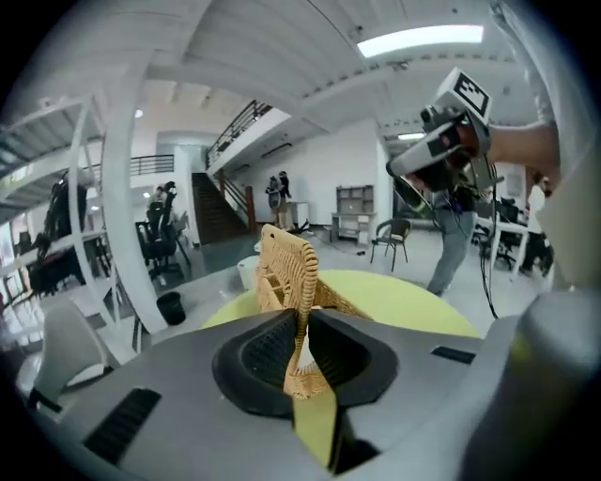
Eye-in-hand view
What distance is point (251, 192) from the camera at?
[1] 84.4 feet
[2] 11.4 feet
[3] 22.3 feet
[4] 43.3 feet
2
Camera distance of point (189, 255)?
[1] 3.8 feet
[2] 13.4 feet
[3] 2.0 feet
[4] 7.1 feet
4
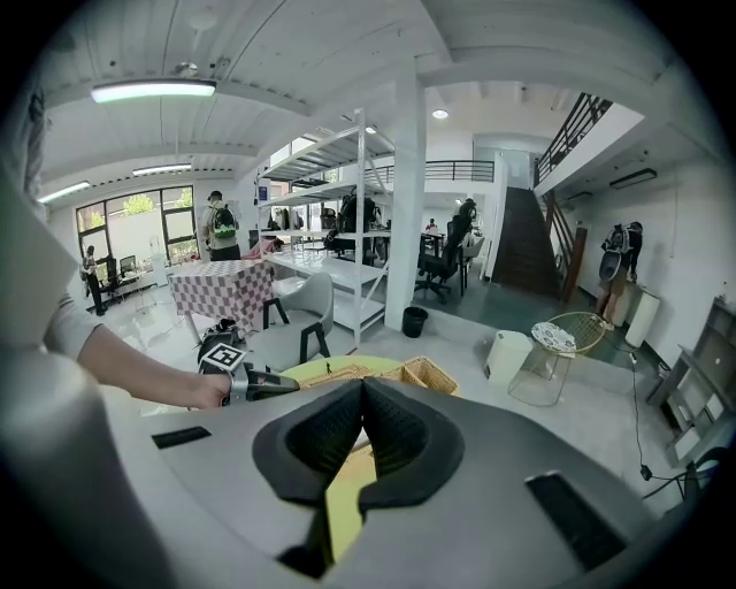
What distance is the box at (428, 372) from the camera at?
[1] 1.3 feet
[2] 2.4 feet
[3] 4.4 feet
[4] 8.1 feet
1
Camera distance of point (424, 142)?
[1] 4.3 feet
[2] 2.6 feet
1
